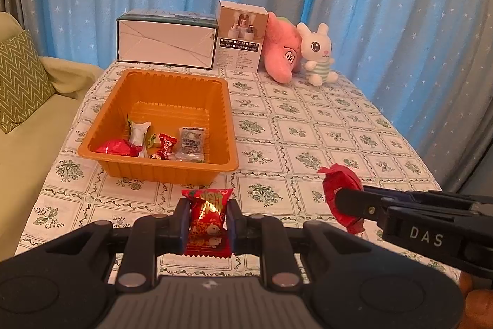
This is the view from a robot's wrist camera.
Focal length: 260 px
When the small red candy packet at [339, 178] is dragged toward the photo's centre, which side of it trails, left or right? Right
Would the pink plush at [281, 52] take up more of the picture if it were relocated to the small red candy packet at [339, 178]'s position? Yes
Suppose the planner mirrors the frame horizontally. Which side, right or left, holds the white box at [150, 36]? Right
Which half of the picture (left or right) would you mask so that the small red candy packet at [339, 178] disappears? Right
